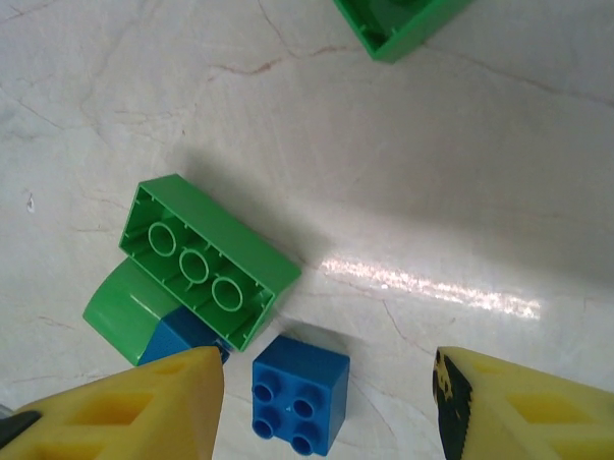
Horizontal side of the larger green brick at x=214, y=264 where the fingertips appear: right
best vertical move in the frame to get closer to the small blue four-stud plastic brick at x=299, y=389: down
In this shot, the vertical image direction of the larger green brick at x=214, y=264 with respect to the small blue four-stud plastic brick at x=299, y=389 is up.
